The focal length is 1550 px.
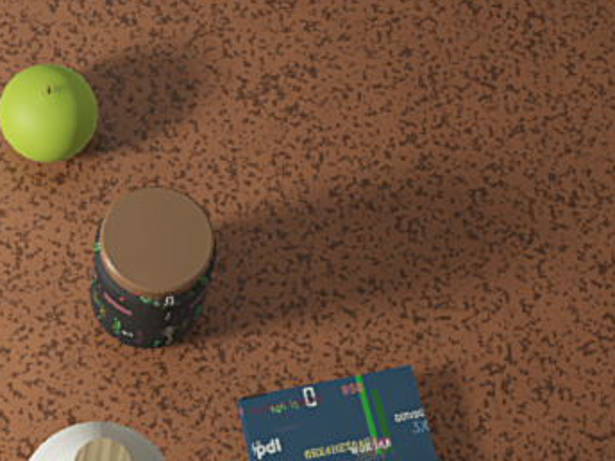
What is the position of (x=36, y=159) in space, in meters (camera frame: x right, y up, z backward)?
(-0.203, 0.053, -1.149)

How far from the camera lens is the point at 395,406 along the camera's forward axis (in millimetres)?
1129

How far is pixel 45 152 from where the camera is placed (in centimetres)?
113.6

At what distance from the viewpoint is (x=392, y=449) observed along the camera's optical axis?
111.7cm

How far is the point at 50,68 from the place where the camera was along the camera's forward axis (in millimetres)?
1139

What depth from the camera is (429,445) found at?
3.682 ft

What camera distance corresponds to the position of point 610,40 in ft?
4.249

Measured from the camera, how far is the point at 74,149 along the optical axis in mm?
1144

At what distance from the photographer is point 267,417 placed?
111.1 centimetres

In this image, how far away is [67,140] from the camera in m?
1.132

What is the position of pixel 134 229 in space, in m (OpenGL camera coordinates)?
(-0.116, 0.001, -1.037)

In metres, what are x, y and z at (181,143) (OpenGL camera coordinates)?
(-0.098, 0.067, -1.201)
